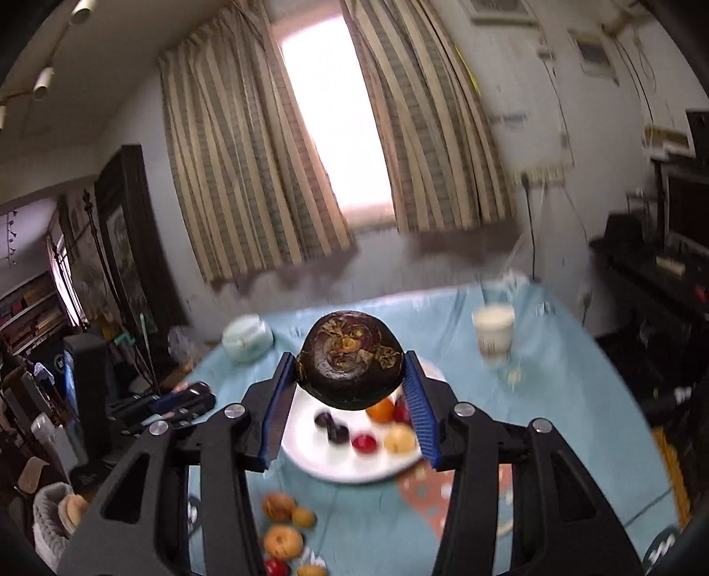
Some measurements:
Query: Along the camera's left-right direction, which way would the dark round fruit at pixel (350, 359) have to move to get farther from the cup: left or right?
Result: Left
Query: To line the dark round fruit at pixel (350, 359) up horizontally with the cup in the image, which way should it not slide, left or right?
Result: Left
